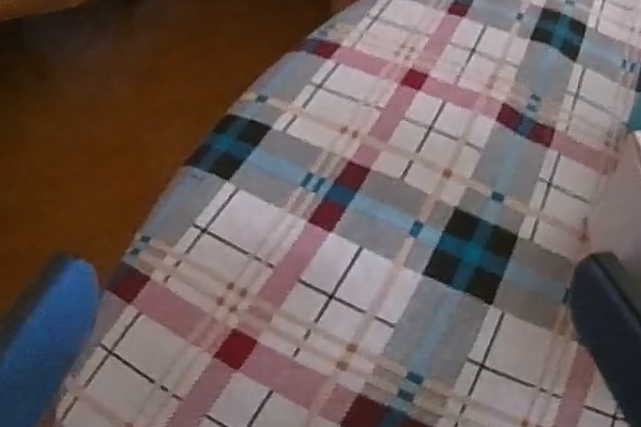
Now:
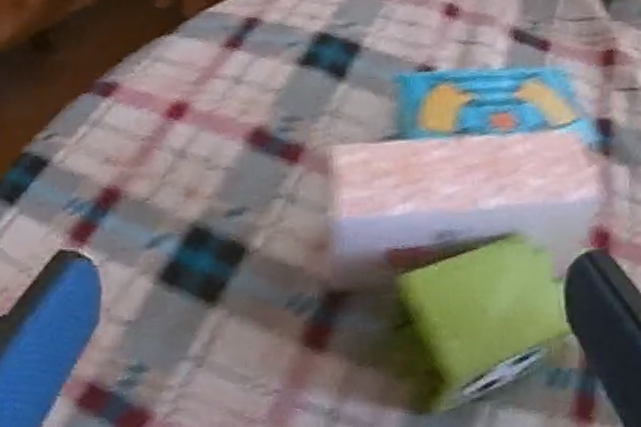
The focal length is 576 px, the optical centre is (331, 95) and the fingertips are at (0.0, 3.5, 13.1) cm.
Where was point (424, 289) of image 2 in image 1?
out of view
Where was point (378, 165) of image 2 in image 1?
out of view
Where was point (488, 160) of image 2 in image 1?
out of view
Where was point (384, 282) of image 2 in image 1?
out of view
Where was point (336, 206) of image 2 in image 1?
out of view
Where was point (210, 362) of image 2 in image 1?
[493, 368]
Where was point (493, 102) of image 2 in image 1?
out of view
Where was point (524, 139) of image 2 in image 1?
out of view
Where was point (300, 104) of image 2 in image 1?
[542, 83]
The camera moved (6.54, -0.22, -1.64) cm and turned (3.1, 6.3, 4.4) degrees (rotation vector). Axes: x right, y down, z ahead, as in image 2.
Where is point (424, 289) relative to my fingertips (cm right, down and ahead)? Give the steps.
Same point in image 1: out of view, so can't triangulate
Depth ≈ 13.7 cm
Right of the camera ≈ 2.3 cm
Down from the camera ≈ 4.8 cm
From the fingertips = (right, down, depth) - fingertips = (2.3, 4.8, 13.7) - (0.0, 3.5, 13.1) = (2.3, 1.3, 0.6) cm
Is that point where the fingertips would close? maybe
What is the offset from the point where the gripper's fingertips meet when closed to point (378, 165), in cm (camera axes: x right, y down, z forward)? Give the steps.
Same point in image 1: out of view, so can't triangulate
Depth ≈ 15.5 cm
Right of the camera = (x - centre x) * depth / focal length = (378 - 331) * 15.5 / 576 = 1.3 cm
Down from the camera = (y - centre y) * depth / focal length = (165 - 95) * 15.5 / 576 = 1.9 cm
From the fingertips = (right, down, depth) - fingertips = (1.3, 1.9, 15.5) - (0.0, 3.5, 13.1) = (1.3, -1.6, 2.4) cm
Is that point where the fingertips would close? no
